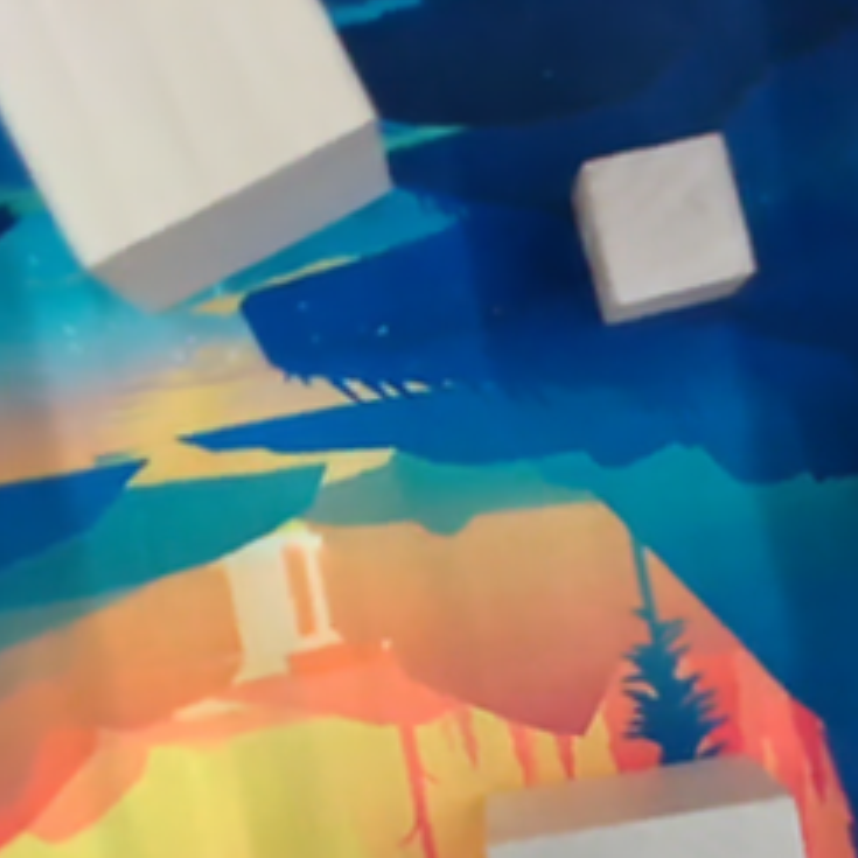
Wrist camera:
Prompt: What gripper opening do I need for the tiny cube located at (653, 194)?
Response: roughly 3.2 cm

